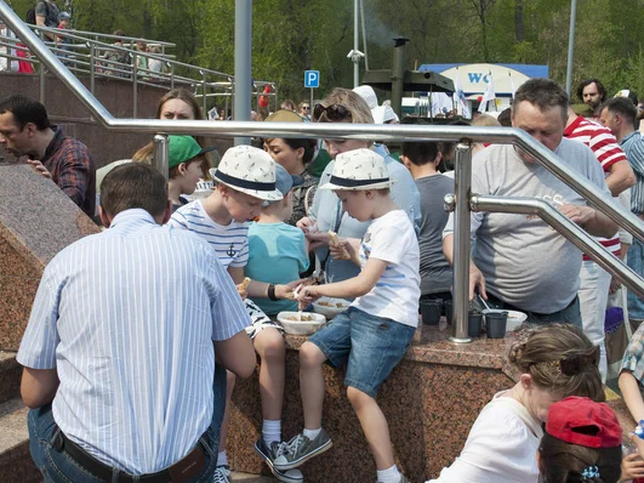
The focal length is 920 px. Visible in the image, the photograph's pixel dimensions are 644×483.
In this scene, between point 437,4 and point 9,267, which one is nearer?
point 9,267

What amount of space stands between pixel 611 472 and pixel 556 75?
161 ft

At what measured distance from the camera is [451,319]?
3.95 metres

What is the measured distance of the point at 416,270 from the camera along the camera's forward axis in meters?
3.89

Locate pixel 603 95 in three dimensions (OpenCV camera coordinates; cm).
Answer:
(296, -154, 969)

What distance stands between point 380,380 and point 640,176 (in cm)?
434

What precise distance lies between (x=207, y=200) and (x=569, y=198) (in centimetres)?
167

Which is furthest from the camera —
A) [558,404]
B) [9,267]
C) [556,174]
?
[9,267]

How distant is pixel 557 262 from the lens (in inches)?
166

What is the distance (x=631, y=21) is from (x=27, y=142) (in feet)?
187

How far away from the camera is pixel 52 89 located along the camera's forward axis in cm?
1467

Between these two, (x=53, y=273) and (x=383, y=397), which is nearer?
(x=53, y=273)

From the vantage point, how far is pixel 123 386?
271 centimetres

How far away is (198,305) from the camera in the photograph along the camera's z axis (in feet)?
9.35

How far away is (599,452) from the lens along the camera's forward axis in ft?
8.21

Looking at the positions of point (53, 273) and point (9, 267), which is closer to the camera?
point (53, 273)

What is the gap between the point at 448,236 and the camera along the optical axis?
4.20 meters

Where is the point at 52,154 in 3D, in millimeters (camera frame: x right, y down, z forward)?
(-1599, -515, 5434)

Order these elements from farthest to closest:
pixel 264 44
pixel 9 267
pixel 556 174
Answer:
pixel 264 44 → pixel 9 267 → pixel 556 174

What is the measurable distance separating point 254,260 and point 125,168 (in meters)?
1.39

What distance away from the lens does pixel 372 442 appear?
12.3 ft

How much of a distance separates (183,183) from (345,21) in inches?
1995

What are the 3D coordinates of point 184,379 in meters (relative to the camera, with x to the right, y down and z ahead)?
(-0.42, 0.42, 2.80)
